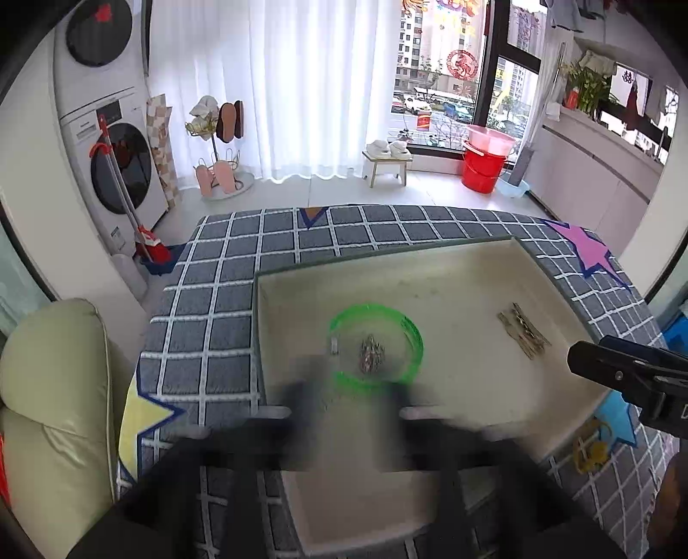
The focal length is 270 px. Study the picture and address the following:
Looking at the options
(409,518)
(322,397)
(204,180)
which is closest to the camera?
(409,518)

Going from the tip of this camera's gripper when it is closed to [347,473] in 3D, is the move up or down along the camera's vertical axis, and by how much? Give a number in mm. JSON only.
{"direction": "down", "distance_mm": 78}

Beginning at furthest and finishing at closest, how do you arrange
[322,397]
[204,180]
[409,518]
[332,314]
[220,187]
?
1. [220,187]
2. [204,180]
3. [332,314]
4. [322,397]
5. [409,518]

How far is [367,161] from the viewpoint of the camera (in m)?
1.542

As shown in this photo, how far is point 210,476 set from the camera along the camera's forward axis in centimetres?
13.1

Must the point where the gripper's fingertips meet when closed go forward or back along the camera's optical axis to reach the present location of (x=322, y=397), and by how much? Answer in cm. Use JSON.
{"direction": "forward", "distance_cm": 4.4}

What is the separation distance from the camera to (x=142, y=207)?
1100 millimetres

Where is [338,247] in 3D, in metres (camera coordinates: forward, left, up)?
(0.289, 0.009, 0.051)

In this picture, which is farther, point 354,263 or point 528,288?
point 528,288

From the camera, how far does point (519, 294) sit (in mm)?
248

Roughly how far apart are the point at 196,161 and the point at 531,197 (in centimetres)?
255.5

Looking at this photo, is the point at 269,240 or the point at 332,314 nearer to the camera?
the point at 332,314

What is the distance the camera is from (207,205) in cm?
143.2

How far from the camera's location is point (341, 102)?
129.2 centimetres

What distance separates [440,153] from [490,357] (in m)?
1.930

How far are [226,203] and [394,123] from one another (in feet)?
4.094

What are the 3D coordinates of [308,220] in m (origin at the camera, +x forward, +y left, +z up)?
(0.320, 0.048, 0.091)

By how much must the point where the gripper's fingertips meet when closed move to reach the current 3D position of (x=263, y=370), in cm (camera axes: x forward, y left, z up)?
(3.0, 5.4, -1.4)

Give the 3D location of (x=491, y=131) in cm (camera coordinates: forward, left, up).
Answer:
(143.9, -104.2, 117.3)

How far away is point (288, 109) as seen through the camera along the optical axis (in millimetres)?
1294

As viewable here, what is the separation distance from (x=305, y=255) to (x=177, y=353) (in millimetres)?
164

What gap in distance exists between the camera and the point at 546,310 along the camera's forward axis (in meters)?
0.232

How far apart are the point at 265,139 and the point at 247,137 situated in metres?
0.122

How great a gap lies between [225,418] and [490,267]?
11.78 inches

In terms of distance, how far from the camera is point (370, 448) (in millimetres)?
152

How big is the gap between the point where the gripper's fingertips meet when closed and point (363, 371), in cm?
6.4

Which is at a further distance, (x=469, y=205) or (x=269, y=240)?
(x=469, y=205)
